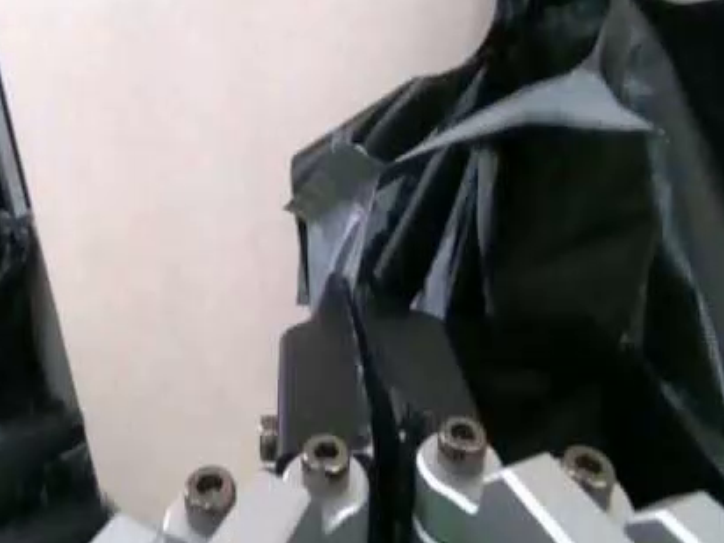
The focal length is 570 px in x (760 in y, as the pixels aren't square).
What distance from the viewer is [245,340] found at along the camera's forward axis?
50.8cm

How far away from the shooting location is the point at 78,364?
666 millimetres

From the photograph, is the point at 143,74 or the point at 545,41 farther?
the point at 143,74

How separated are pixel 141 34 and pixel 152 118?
5.5 centimetres

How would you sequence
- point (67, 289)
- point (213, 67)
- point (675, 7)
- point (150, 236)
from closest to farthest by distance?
point (675, 7)
point (213, 67)
point (150, 236)
point (67, 289)

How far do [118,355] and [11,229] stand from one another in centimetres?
46.6

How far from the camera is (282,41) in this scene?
41.9cm

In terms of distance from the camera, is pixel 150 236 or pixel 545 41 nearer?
pixel 545 41

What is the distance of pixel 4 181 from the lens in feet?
4.039

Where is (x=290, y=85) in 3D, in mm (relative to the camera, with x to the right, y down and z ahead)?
(-54, -103, 423)

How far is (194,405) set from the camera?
0.566 m

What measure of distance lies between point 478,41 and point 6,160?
123.4 cm

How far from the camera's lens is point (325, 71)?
405 millimetres

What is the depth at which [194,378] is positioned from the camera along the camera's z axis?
55.7cm

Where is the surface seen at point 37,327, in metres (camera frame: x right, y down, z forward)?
(-0.582, 0.075, 0.962)

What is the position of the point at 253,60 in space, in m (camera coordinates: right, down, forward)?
(-0.083, -0.121, 0.435)

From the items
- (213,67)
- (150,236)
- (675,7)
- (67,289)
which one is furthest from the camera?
(67,289)

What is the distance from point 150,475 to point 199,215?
0.897ft

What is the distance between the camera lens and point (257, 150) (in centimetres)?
45.2

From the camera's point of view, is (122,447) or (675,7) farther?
(122,447)

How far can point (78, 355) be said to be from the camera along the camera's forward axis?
661 millimetres

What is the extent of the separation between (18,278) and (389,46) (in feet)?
2.605

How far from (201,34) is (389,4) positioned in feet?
0.552
